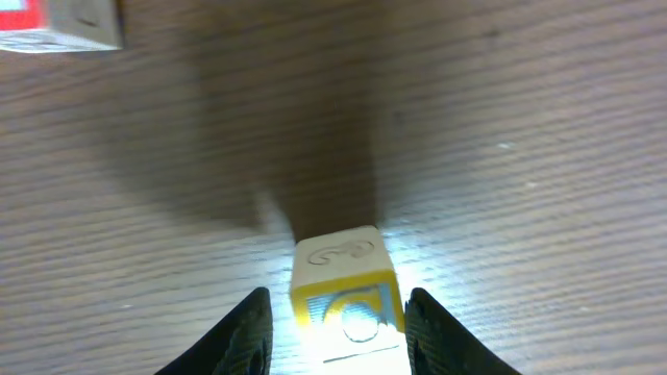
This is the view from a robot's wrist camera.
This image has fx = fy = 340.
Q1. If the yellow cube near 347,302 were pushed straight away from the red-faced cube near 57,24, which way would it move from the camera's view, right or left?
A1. Right

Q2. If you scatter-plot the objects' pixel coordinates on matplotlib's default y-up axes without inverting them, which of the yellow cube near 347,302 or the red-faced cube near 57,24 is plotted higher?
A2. The yellow cube

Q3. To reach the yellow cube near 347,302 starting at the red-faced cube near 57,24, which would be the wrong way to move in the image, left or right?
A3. Left

